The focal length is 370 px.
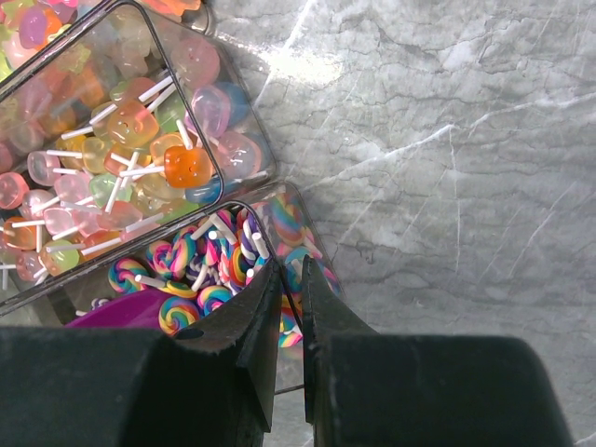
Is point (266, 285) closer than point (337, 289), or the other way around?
point (266, 285)

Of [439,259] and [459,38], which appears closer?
[459,38]

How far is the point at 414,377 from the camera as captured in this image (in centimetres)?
3.1

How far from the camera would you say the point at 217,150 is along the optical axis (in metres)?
0.173

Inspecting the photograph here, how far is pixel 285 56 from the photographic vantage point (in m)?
0.173

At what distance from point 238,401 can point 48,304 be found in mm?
265

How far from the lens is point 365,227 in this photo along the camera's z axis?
182mm

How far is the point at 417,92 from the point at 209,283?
138 millimetres

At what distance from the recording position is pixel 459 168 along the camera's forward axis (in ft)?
0.538

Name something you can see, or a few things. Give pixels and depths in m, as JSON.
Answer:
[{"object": "candies", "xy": [140, 158], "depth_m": 0.197}]

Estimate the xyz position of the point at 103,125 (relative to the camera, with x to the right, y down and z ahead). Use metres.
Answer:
(-0.112, -0.054, 0.203)

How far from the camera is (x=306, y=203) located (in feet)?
0.615

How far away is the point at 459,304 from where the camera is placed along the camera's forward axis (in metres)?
0.179

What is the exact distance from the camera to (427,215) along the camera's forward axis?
0.567ft

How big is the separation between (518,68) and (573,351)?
0.131 metres

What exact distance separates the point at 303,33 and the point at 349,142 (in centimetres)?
5.4

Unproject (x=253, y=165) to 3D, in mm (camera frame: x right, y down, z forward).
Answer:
(-25, -27, 176)

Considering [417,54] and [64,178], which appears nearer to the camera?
[417,54]
